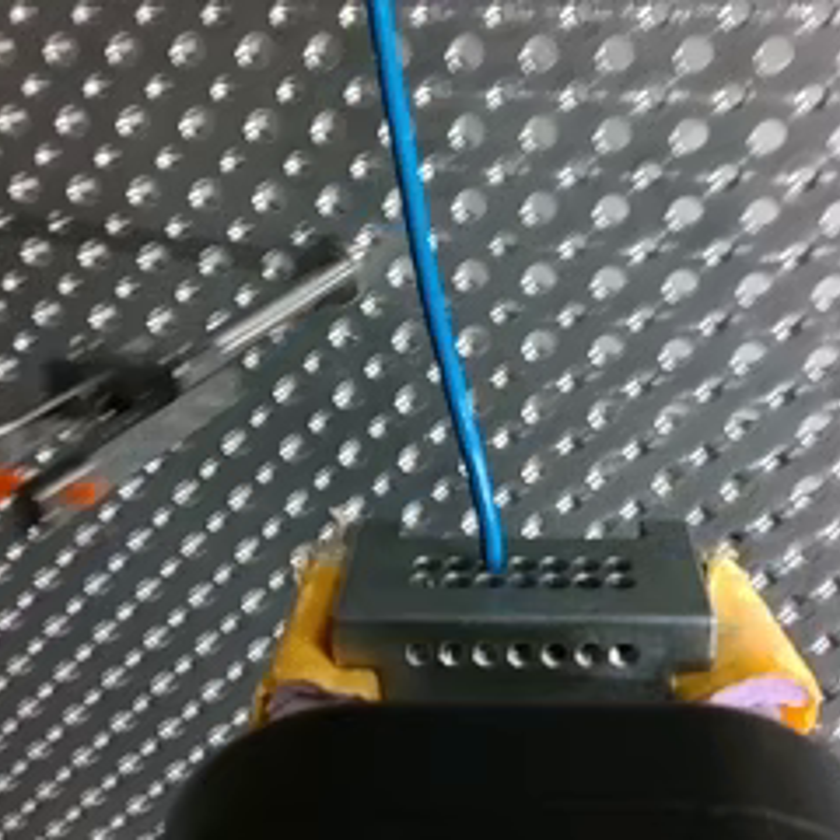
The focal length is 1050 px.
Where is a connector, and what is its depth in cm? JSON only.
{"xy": [523, 610], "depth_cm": 11.5}
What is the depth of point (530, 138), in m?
0.286
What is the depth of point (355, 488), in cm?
34.0
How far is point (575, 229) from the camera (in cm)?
29.3
